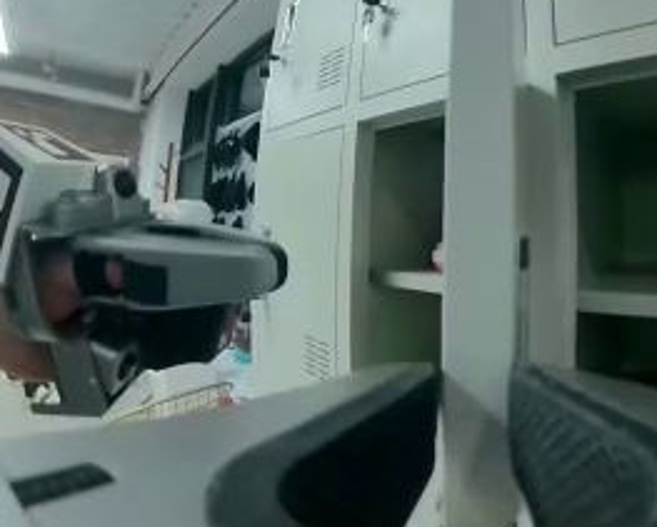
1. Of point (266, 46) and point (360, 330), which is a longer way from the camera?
point (266, 46)
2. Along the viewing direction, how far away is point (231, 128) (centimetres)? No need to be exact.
roughly 311 cm
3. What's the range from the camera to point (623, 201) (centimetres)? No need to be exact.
roughly 50 cm
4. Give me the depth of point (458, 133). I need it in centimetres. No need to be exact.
roughly 10 cm
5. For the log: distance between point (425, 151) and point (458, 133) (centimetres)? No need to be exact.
roughly 50 cm
